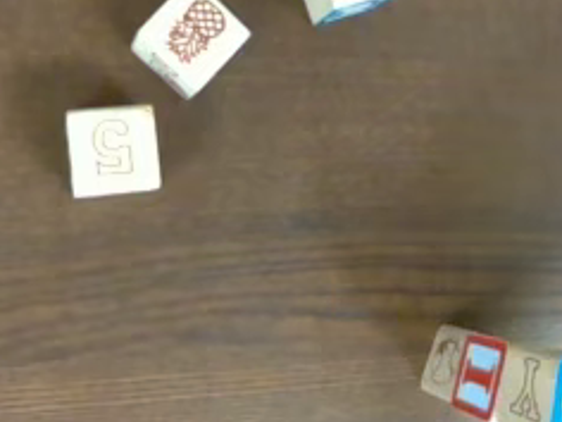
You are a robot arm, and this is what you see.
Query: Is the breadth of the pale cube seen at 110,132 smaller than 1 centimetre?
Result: Nope
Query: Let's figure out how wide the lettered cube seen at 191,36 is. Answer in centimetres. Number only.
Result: 3.4
